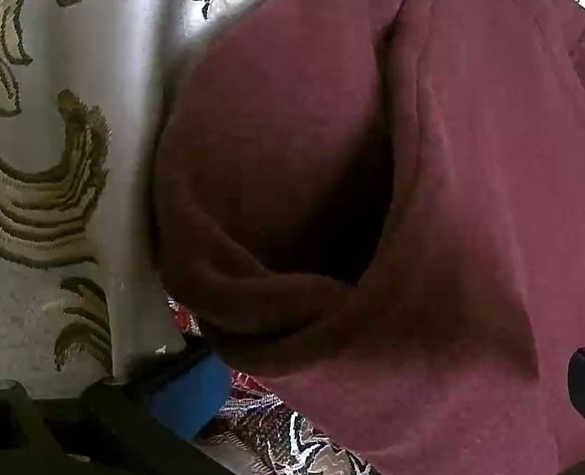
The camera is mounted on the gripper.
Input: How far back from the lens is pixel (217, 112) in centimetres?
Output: about 13.0 centimeters
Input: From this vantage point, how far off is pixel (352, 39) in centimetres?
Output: about 14.9 centimeters
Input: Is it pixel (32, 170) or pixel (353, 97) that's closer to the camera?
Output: pixel (32, 170)
